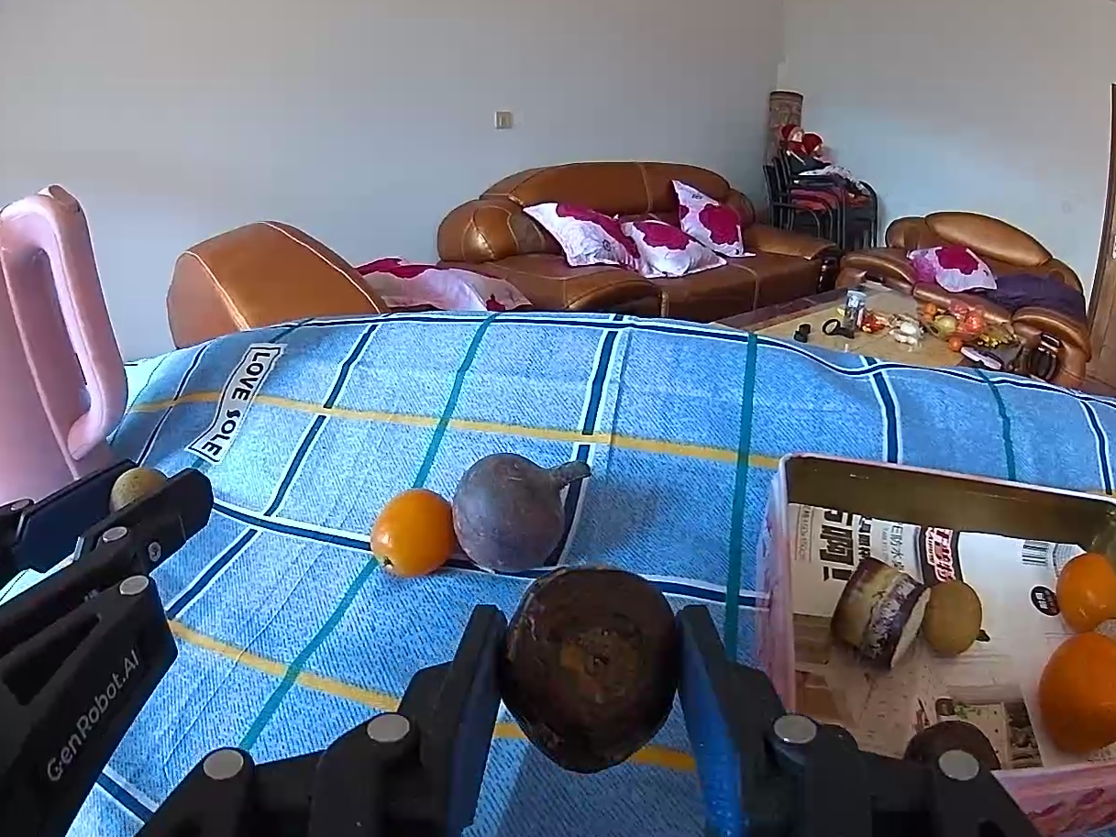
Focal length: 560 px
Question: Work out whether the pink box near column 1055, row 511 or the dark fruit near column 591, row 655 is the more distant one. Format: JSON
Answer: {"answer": "pink box"}

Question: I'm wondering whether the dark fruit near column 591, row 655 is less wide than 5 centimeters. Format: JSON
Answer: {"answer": true}

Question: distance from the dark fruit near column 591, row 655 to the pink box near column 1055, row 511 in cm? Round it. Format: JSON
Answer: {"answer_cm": 25}

